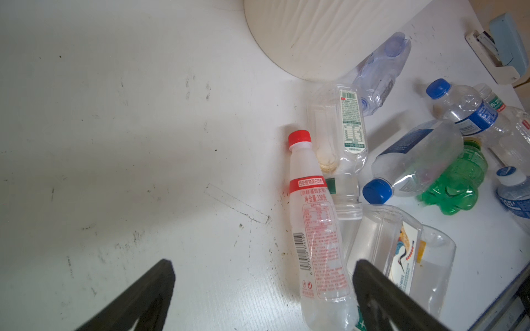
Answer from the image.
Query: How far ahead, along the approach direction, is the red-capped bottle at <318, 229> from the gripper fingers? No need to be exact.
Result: Close to 8 cm.
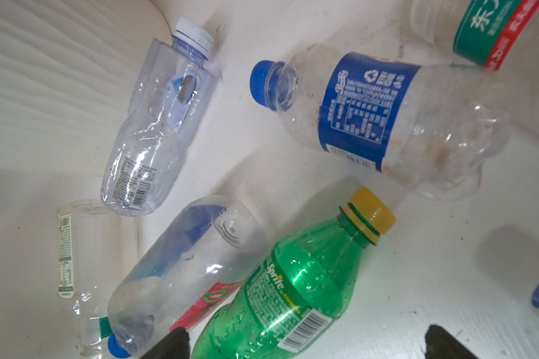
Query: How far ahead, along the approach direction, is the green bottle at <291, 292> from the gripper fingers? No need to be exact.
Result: Close to 4 cm.
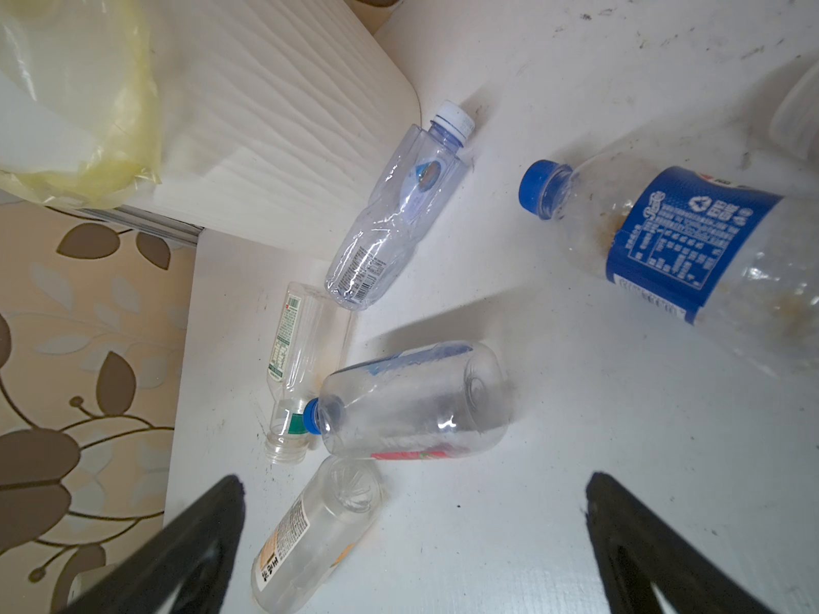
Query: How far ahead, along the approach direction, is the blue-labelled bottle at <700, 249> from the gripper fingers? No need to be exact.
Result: Close to 7 cm.
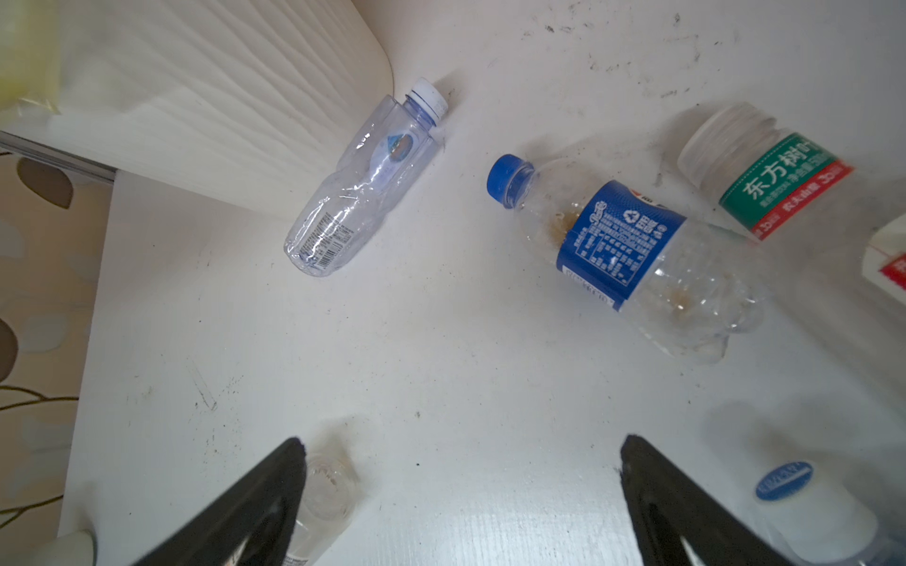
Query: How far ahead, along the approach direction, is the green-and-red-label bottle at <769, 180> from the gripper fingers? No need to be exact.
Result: Close to 9 cm.
